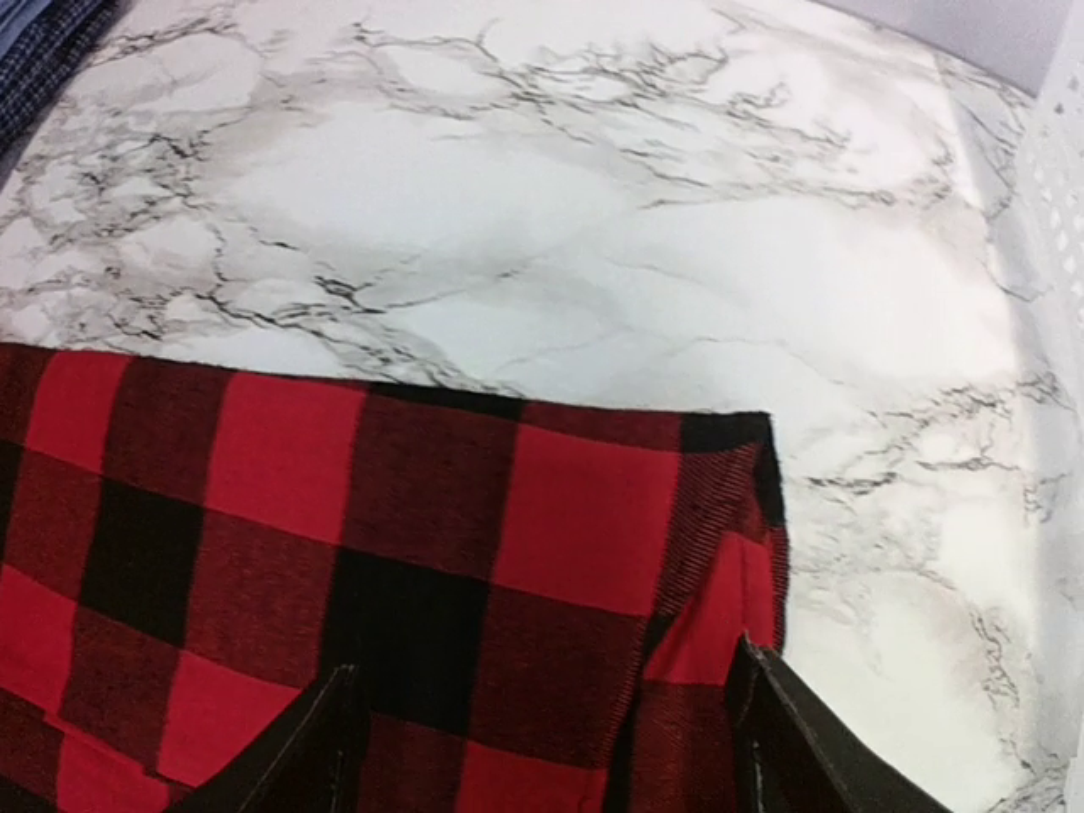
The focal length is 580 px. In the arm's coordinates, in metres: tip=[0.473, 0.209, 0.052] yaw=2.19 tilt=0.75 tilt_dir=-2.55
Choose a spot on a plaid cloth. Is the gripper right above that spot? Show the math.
Plaid cloth: pixel (544, 576)
Where the gripper would land: (531, 669)
Error right in the picture ≈ 0.003 m
Error up in the picture ≈ 0.022 m
Picture right, in the arm's axes = (cos(yaw), sin(yaw)) = (cos(2.19), sin(2.19)) = (-0.580, 0.814)
Picture up, in the arm's axes = (-sin(yaw), cos(yaw)) = (-0.814, -0.580)
Move = error right × picture right + error up × picture up = 0.003 × (-0.580, 0.814) + 0.022 × (-0.814, -0.580) = (-0.020, -0.010) m
Target = tip + move = (0.473, 0.209) + (-0.020, -0.010) = (0.453, 0.199) m
Length of the move = √((-0.020)² + (-0.010)²) = 0.022 m
Lined up (within 0.02 m)? 0.022 ≥ 0.02, so no
